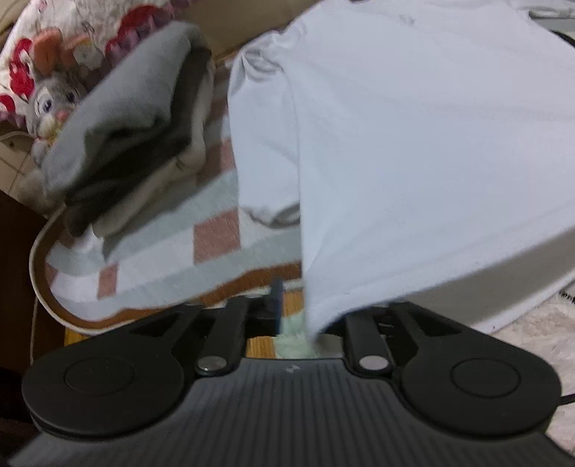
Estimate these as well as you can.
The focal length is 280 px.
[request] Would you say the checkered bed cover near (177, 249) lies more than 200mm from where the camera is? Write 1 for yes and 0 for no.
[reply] 1
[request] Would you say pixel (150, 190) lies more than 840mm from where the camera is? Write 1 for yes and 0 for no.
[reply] 0
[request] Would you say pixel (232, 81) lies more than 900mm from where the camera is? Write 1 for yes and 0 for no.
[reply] 0
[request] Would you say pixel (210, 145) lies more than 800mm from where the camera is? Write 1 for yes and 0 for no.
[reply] 0
